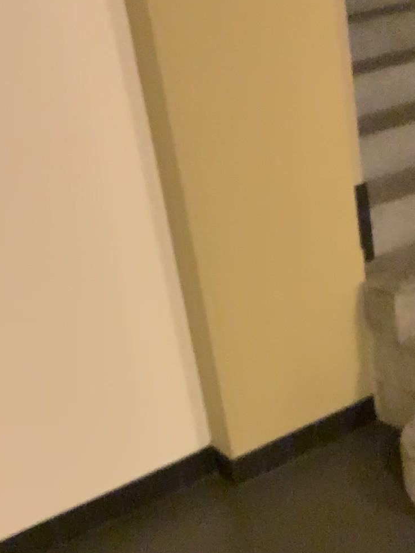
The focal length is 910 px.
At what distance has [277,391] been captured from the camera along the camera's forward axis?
2.63m

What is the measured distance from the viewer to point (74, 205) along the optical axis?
2.34 m

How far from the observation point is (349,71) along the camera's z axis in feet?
11.8

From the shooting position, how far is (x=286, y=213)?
99.1 inches

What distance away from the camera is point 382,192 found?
3.13m

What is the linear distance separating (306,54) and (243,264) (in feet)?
1.92

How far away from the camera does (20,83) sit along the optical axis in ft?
7.23

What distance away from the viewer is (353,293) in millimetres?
2667

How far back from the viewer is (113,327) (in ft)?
8.05

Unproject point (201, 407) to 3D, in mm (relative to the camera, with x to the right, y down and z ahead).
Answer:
(-17, 384, 2635)

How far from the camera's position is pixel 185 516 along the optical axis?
2.52m

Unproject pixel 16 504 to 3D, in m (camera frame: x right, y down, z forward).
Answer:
(-0.51, 0.61, 2.41)

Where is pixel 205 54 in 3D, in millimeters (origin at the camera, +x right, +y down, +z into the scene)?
(-3, -556, 2301)
